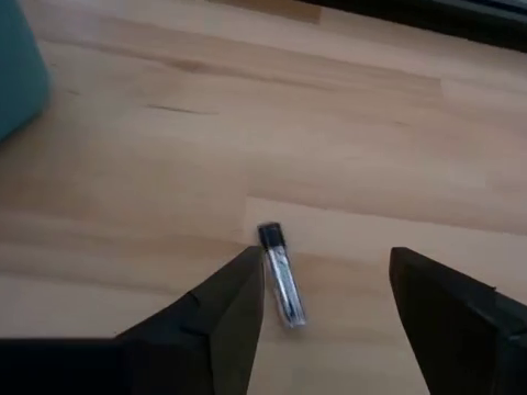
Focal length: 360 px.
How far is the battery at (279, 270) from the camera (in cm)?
14.9
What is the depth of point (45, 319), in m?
0.129
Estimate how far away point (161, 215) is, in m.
0.151
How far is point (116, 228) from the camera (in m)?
0.146
